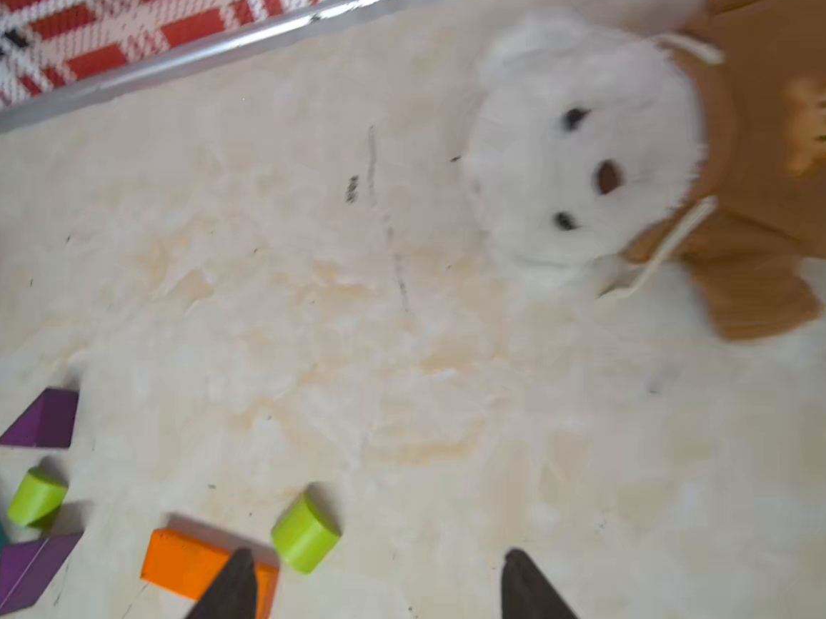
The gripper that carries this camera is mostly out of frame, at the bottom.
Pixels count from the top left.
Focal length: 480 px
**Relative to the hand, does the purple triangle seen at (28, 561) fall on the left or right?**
For the purple triangle seen at (28, 561), it's left.

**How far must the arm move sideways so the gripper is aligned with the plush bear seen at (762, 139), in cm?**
Maybe 17.8cm right.

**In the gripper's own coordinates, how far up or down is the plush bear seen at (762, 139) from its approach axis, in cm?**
The gripper's vertical error to the plush bear seen at (762, 139), expressed in its own frame, is 5.6cm up.

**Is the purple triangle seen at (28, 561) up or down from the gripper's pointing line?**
To aim directly at the purple triangle seen at (28, 561), the end effector must shift, in its own frame, down.

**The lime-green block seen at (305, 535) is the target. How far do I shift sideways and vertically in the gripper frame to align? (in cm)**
The sideways and vertical offset from the gripper's axis to the lime-green block seen at (305, 535) is 3.8cm left and 15.2cm down.

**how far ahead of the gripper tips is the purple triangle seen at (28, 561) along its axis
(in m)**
About 0.155m, forward only.

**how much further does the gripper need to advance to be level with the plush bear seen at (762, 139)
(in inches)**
About 6.6in.

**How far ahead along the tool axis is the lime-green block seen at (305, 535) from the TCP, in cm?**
Something like 13.9cm.

